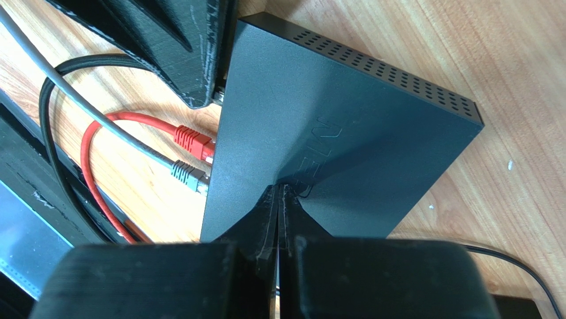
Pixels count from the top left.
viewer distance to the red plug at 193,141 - 17 centimetres
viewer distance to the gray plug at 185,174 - 19 centimetres
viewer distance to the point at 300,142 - 13 centimetres
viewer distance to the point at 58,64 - 21 centimetres
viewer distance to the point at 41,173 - 30 centimetres
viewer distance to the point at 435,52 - 11 centimetres
